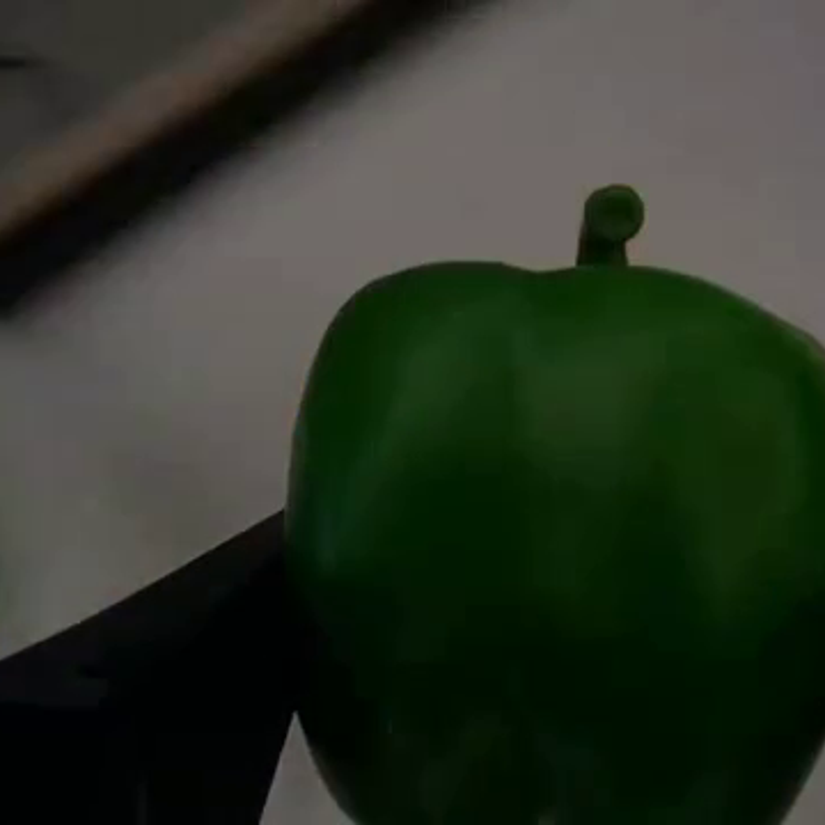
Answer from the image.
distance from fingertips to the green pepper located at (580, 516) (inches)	1.4
